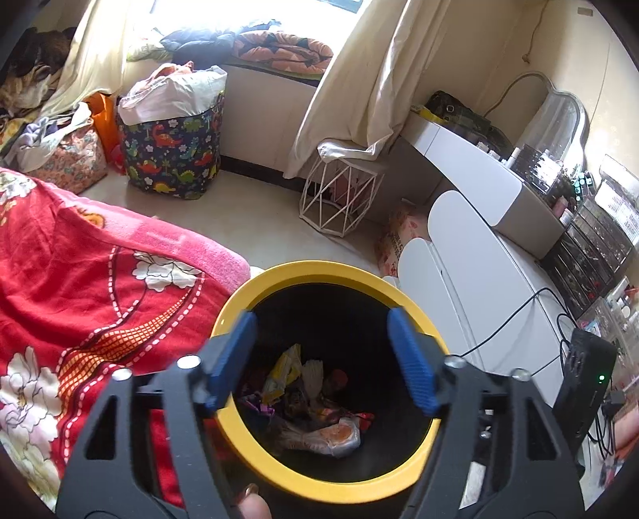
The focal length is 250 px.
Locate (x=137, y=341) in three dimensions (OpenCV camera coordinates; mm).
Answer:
(-156, 76, 159)

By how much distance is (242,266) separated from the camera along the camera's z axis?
13.91 inches

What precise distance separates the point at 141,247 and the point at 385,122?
107.0 centimetres

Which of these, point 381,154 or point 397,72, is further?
point 381,154

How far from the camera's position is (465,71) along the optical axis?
0.914 m

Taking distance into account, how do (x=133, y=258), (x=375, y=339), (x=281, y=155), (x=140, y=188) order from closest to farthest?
(x=133, y=258) < (x=375, y=339) < (x=140, y=188) < (x=281, y=155)

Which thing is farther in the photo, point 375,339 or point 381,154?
point 381,154

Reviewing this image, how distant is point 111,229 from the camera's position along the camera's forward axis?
0.752 ft

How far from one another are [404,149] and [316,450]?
1.354 metres

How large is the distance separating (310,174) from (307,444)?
116.8 centimetres

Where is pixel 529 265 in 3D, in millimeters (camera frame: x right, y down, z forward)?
(517, 28, 439)

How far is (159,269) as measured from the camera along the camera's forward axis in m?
0.224

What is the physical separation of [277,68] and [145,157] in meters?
0.792

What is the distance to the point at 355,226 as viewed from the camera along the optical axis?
1.381 meters

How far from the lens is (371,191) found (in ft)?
3.917

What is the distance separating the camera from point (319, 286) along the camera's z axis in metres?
0.306

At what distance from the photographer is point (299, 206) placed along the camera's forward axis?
138.1 centimetres
